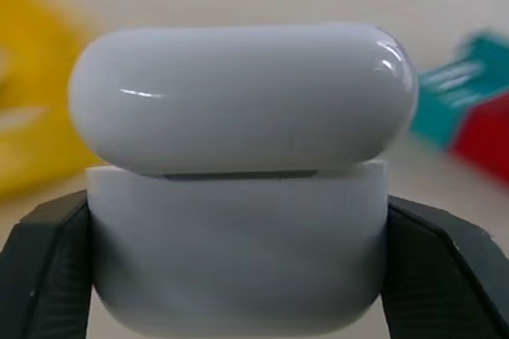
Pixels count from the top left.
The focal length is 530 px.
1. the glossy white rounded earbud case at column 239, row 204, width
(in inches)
1.9
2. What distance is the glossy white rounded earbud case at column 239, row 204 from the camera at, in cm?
8.4
